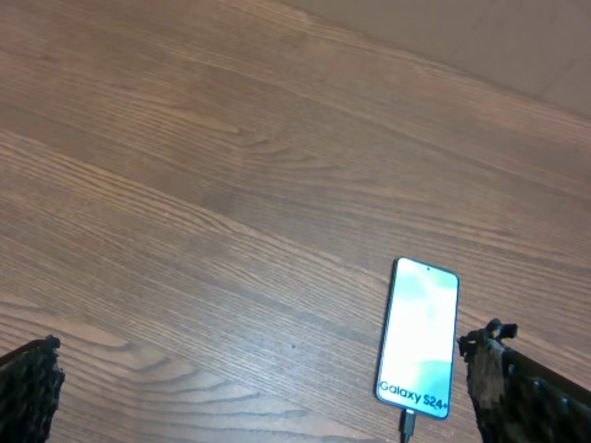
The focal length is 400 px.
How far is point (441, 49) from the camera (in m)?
0.599
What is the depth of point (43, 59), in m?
0.506
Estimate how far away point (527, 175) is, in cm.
54.1
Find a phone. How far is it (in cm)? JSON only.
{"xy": [418, 348], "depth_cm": 41.7}
